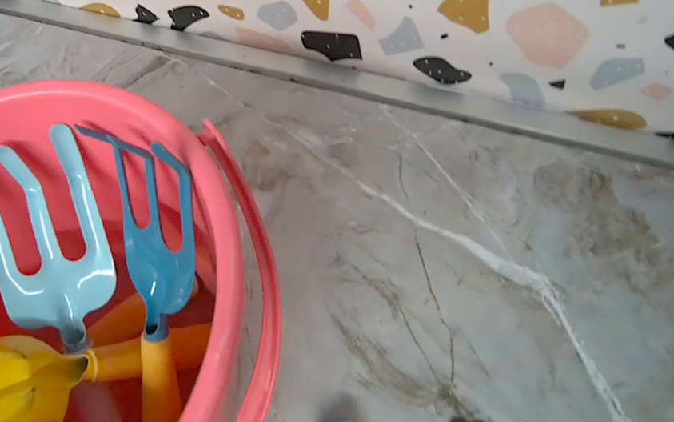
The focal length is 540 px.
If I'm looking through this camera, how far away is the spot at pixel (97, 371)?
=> ~28.2 cm.
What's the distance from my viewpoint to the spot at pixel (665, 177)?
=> ~44.2 cm.
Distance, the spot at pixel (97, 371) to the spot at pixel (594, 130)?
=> ~40.7 cm.
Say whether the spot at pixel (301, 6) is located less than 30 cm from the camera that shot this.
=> No.
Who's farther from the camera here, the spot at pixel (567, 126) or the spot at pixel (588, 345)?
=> The spot at pixel (567, 126).
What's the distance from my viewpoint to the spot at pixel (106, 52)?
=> ~49.2 cm.
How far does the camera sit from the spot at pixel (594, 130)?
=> ~46.7 cm.
